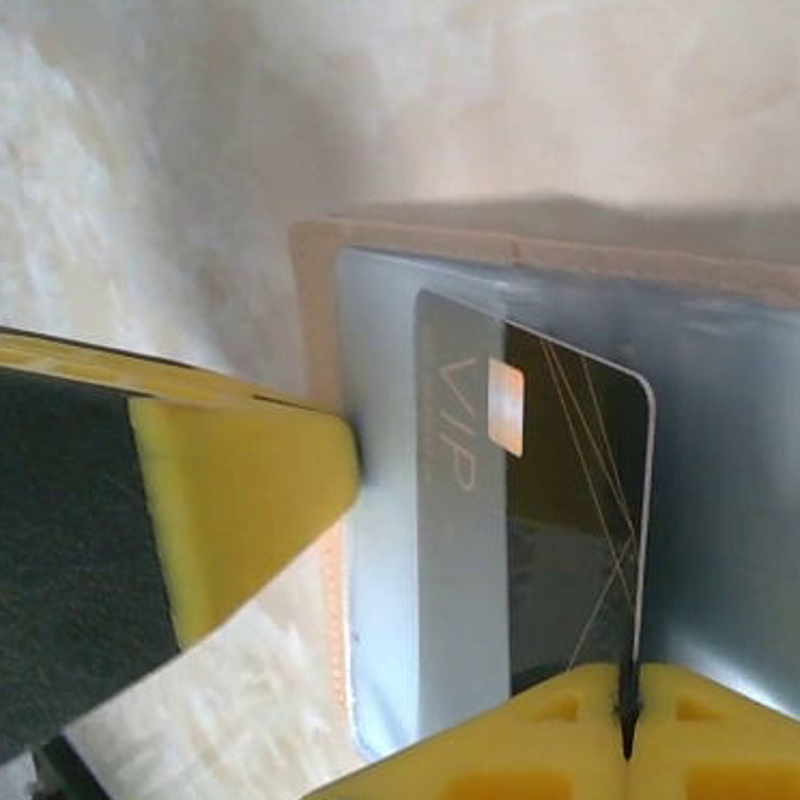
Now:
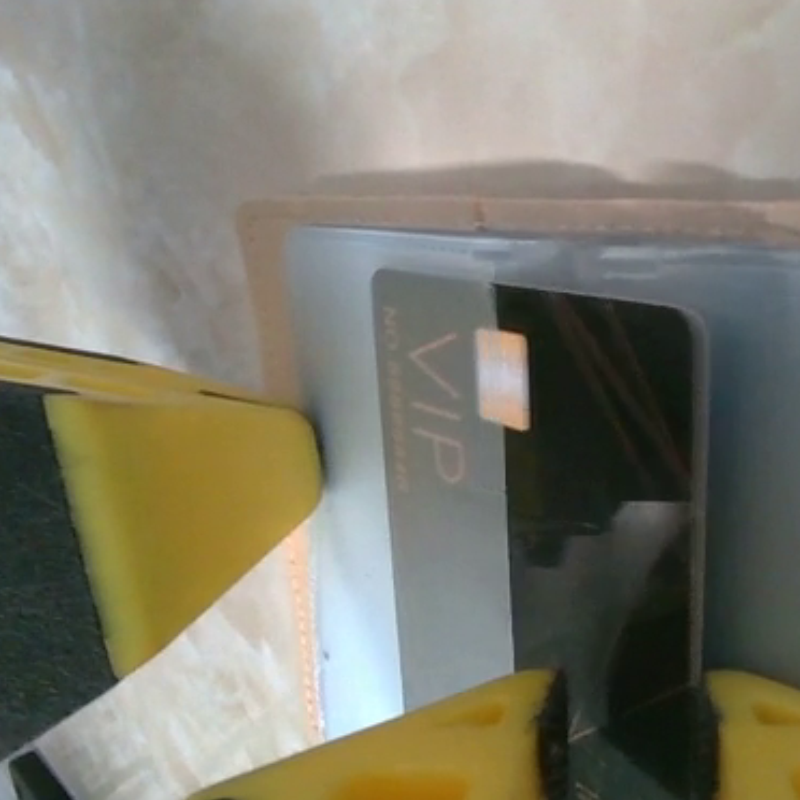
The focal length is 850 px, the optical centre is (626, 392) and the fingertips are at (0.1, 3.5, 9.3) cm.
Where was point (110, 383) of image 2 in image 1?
[178, 387]
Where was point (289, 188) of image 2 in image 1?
[339, 211]
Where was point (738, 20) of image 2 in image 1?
[756, 98]
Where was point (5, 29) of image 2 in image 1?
[67, 44]
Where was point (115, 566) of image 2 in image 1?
[183, 551]
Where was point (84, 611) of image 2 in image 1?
[156, 590]
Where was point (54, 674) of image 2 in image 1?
[128, 644]
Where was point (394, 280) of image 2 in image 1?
[434, 301]
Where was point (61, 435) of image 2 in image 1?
[142, 433]
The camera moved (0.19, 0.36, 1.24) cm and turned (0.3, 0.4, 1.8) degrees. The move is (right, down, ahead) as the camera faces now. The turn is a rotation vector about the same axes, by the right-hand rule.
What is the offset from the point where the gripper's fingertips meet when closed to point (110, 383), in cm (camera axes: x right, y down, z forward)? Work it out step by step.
Same point in image 1: (178, 387)
Lens distortion: small
Corrected for the turn = (178, 387) rotated by (-0.3, -0.4, -1.8) degrees = (171, 406)
Disparity in x = 171 - 110 = 61 px
Pixels from centre = 171 - 626 = -455 px
Depth = (focal length * move right - pixels from centre * move ahead) / disparity = (850 * 0.19 - (-455) * 1.24) / 61 = (161.5 - (-564.2)) / 61 = 725.7 / 61 = 11.9 cm
Right of the camera = (x - centre x) * depth / focal length = (110 - 626) * 11.9 / 850 = -7.2 cm
Down from the camera = (y - centre y) * depth / focal length = (383 - 392) * 11.9 / 850 = -0.1 cm
Offset = (right, down, depth) - fingertips = (-7.2, -0.1, 11.9) - (0.1, 3.5, 9.3) = (-7.3, -3.6, 2.6) cm
If I closed now, would that point be between the fingertips? no
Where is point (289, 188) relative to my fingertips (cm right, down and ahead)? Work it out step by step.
Same point in image 1: (339, 211)
Lens distortion: small
Corrected for the turn = (339, 211) rotated by (-0.3, -0.4, -1.8) degrees = (327, 224)
Disparity in x = 327 - 289 = 38 px
Pixels from centre = 327 - 626 = -299 px
Depth = (focal length * move right - pixels from centre * move ahead) / disparity = (850 * 0.19 - (-299) * 1.24) / 38 = (161.5 - (-370.76)) / 38 = 532.26 / 38 = 14.0 cm
Right of the camera = (x - centre x) * depth / focal length = (289 - 626) * 14.0 / 850 = -5.6 cm
Down from the camera = (y - centre y) * depth / focal length = (188 - 392) * 14.0 / 850 = -3.4 cm
Offset = (right, down, depth) - fingertips = (-5.6, -3.4, 14.0) - (0.1, 3.5, 9.3) = (-5.7, -6.9, 4.7) cm
If I closed now, would that point be between the fingertips? no
